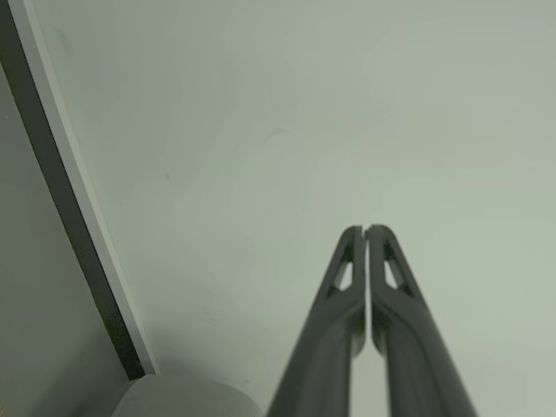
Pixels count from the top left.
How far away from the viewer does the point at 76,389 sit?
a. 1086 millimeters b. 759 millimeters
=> b.
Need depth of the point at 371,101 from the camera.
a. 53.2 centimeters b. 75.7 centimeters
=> a.
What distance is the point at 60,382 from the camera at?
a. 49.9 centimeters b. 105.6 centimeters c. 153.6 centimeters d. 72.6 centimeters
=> d.
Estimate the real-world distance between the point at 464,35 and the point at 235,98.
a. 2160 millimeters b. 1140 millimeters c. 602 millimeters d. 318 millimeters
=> d.
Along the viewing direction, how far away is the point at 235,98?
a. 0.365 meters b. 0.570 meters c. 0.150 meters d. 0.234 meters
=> b.
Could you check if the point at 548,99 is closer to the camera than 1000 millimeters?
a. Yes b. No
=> a.
